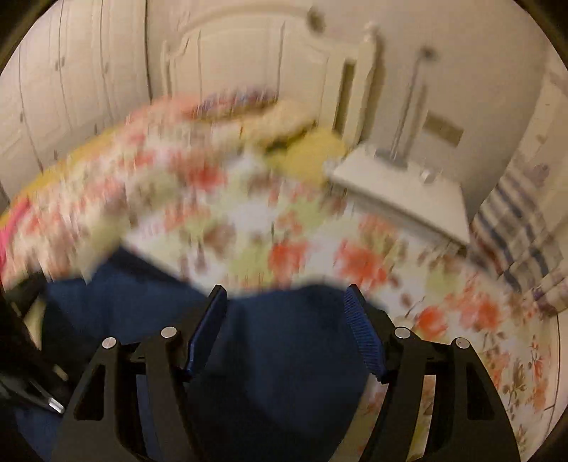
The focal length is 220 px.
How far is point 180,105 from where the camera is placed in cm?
109.4

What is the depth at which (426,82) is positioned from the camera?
59.0cm

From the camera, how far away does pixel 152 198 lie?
311 millimetres

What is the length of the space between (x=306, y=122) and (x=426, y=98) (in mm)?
570

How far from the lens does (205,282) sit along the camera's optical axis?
23.2 cm

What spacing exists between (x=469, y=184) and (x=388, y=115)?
513 millimetres

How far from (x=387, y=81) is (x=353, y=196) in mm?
571

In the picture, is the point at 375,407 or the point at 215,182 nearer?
the point at 375,407

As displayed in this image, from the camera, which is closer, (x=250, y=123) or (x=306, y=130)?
(x=250, y=123)

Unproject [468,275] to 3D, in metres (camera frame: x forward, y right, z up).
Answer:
(0.273, 0.315, -0.069)

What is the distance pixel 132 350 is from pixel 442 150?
3.656ft

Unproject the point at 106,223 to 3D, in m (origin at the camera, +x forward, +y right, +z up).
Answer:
(0.249, -0.275, 0.018)

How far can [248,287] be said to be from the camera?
0.23m

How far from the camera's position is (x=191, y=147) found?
0.38m

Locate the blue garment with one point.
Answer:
(277, 355)

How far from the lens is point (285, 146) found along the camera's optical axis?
33.32 inches

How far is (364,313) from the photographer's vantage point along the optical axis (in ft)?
0.27

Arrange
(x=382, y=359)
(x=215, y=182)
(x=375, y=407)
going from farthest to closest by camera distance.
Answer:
(x=215, y=182), (x=375, y=407), (x=382, y=359)
